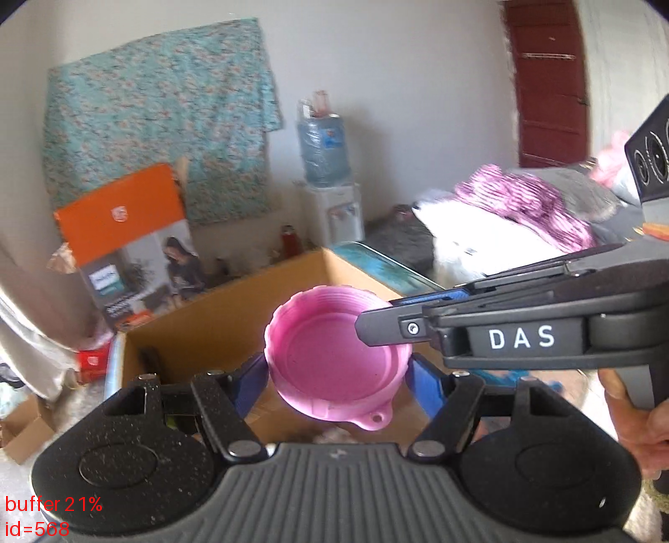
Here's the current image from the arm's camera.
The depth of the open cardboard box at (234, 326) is 422 mm.
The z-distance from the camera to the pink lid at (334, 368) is 150 mm.
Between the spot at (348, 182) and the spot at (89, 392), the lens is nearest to the spot at (89, 392).
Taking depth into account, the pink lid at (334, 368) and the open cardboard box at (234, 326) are 308 mm apart.
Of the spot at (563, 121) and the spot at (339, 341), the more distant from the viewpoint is the spot at (563, 121).
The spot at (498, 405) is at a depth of 83 mm.
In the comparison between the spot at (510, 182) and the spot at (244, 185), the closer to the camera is the spot at (510, 182).
